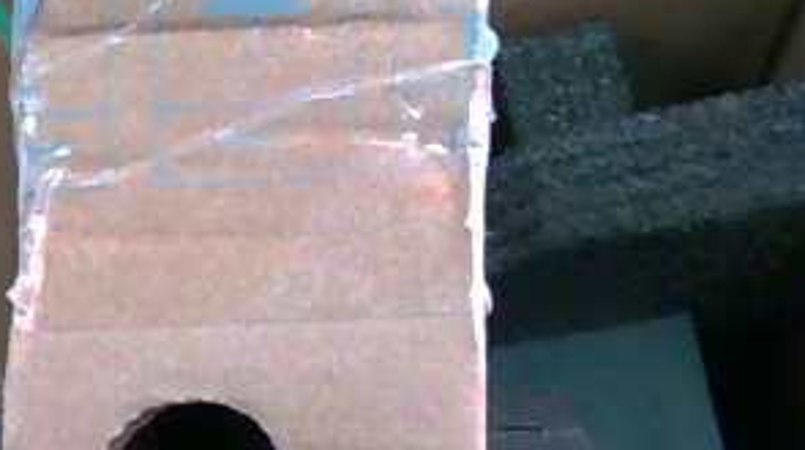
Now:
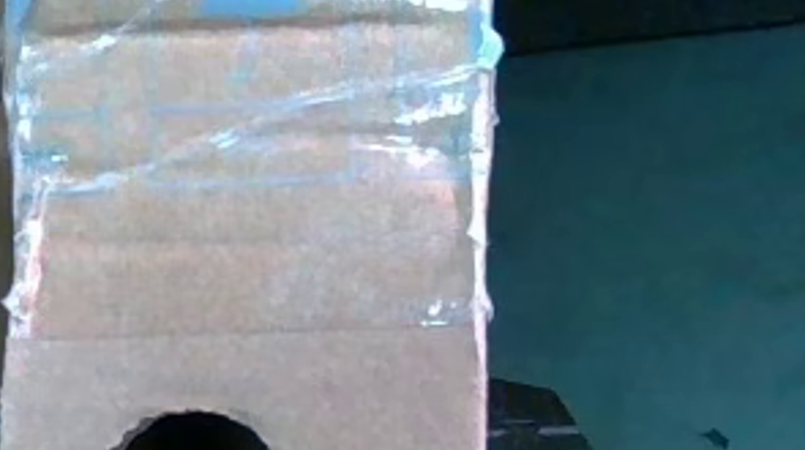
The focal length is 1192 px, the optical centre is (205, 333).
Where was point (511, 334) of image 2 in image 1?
out of view
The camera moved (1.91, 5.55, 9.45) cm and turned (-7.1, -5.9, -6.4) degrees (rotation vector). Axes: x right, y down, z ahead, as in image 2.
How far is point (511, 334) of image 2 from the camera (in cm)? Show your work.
Match in image 1: out of view, so can't triangulate
Depth ≈ 37.7 cm
